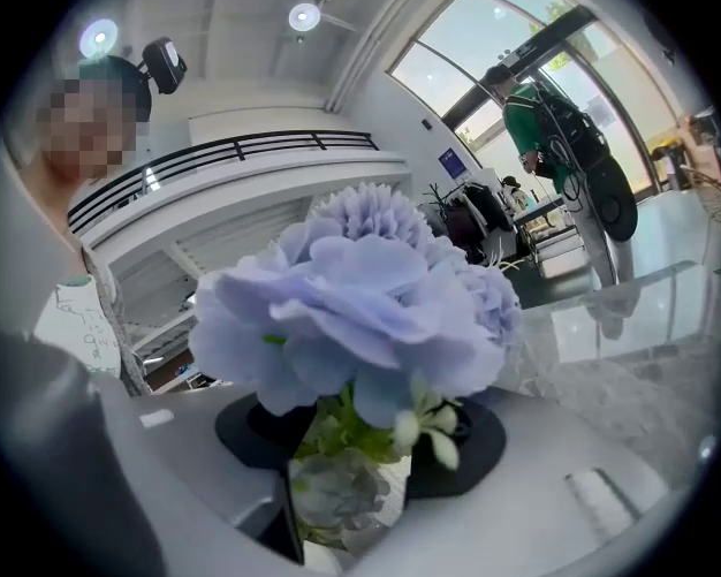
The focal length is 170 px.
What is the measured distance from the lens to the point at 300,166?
178.8 cm

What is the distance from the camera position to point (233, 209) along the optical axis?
1.432 metres

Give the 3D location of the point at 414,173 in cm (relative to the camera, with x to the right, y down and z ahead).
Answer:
(101.1, -215.7, 283.3)

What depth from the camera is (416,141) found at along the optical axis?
2.463 metres

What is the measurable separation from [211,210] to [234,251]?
1.509 m

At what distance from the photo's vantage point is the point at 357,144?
2772 millimetres

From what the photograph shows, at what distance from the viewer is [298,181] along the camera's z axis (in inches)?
69.40

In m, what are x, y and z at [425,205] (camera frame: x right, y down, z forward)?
(1.180, -1.496, 2.863)

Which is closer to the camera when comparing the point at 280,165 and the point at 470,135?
the point at 280,165

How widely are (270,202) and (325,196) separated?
1254 mm

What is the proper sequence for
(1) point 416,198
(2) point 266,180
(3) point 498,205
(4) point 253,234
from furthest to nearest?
(1) point 416,198
(4) point 253,234
(3) point 498,205
(2) point 266,180

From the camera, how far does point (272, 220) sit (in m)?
2.504

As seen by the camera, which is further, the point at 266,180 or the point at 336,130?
the point at 336,130

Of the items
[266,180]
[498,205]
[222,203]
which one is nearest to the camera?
[222,203]

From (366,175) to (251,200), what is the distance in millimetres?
1652

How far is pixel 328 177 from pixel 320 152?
0.401 meters

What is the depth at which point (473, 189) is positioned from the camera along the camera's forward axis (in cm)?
209.6

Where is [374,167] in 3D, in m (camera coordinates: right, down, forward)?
(0.234, -1.937, 2.447)

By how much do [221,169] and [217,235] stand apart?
1.004 m

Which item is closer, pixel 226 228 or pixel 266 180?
pixel 266 180

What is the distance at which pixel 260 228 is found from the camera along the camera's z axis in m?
2.502

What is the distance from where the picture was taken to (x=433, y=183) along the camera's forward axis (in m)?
2.690

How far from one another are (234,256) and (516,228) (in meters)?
4.604
